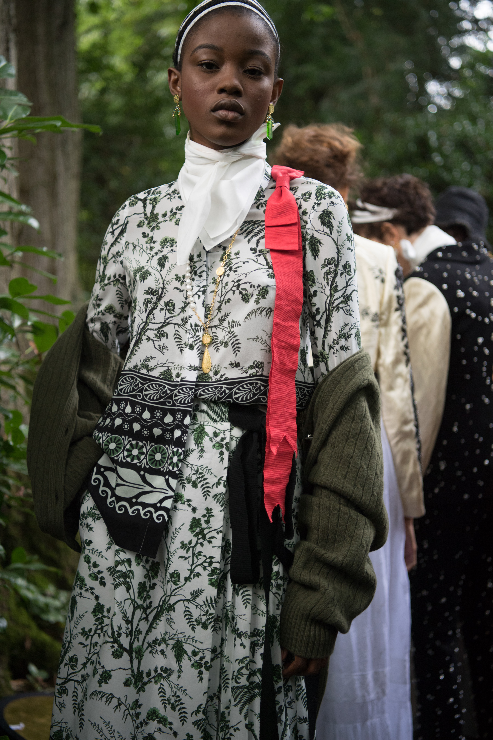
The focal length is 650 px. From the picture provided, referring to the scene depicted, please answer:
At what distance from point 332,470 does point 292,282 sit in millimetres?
422

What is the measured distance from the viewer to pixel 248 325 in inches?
57.6

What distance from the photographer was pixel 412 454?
102 inches

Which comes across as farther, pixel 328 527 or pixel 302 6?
pixel 302 6

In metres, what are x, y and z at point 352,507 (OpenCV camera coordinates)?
(0.23, 0.30, 1.41)

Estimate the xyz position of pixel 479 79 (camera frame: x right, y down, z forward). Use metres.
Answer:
(3.41, -4.25, 9.55)

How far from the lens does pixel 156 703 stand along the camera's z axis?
4.60ft

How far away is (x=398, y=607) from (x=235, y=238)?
171 centimetres

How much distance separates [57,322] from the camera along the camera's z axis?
5.03 m

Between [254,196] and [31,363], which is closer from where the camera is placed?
[254,196]

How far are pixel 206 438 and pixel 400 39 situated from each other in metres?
10.8

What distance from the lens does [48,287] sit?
15.9 ft

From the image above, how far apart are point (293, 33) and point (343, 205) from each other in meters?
11.0

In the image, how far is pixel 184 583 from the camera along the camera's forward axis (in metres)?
1.41

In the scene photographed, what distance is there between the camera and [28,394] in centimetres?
240

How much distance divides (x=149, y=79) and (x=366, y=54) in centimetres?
362

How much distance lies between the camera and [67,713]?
1.51 m

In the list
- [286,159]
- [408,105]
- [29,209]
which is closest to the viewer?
[29,209]

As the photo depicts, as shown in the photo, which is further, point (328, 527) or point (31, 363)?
point (31, 363)

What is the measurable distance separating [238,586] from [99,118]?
10.1 m

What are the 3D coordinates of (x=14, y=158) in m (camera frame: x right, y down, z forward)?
(-0.66, -0.60, 1.86)

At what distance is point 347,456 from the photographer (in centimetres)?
141

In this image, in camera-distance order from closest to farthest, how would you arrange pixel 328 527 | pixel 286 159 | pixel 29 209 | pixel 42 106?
pixel 328 527, pixel 29 209, pixel 286 159, pixel 42 106
